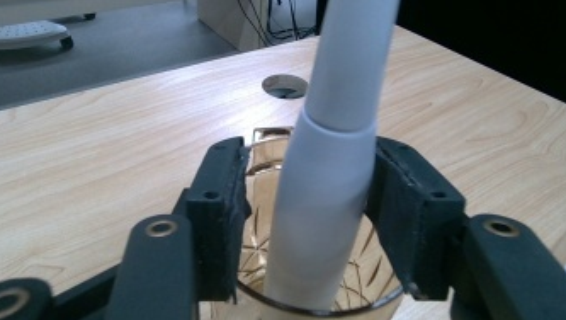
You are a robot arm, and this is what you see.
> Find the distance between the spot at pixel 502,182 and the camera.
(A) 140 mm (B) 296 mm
(B)
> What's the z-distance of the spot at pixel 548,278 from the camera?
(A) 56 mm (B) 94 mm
(A)
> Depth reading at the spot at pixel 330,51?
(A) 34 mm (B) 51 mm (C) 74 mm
(C)
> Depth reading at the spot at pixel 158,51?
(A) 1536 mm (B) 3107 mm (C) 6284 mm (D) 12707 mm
(A)
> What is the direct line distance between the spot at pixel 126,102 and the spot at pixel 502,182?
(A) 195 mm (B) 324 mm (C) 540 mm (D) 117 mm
(B)
